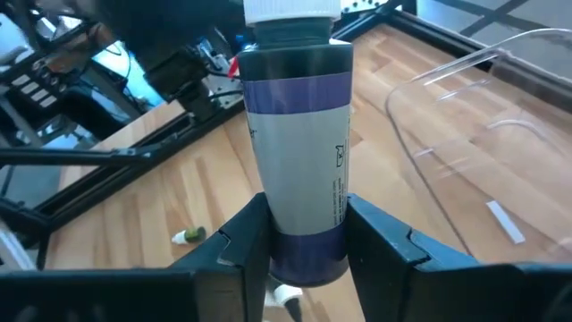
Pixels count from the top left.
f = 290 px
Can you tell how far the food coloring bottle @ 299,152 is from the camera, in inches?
approx. 3 inches
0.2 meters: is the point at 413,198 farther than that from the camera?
yep
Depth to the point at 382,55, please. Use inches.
approx. 18 inches
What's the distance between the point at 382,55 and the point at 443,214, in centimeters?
approx. 28 centimeters
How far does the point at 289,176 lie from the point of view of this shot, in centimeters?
approx. 8 centimeters
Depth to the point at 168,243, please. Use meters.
approx. 0.41 meters
